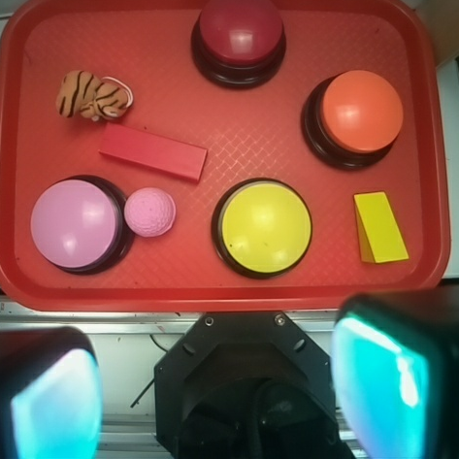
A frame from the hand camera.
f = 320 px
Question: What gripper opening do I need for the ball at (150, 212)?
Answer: about 4.0 cm

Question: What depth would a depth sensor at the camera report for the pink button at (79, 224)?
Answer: about 24.5 cm

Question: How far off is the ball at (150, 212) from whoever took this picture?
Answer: about 24.4 cm

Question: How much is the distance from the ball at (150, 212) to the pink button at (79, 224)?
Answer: about 5.7 cm

